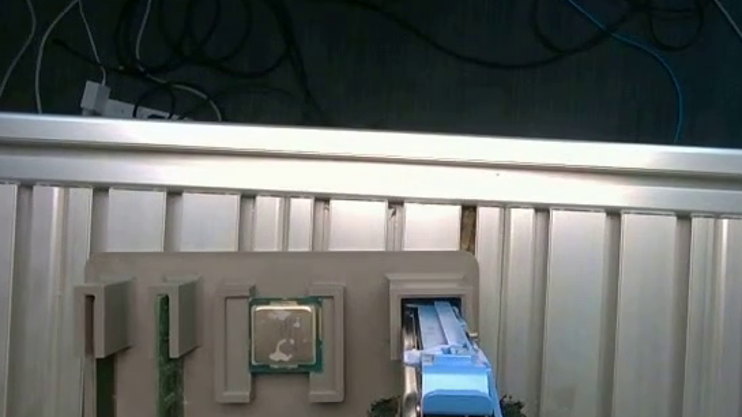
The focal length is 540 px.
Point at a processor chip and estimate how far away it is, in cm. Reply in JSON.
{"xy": [283, 325], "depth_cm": 27.0}
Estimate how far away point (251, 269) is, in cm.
28.1
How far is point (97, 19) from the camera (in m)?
1.120
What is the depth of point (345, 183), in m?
0.292
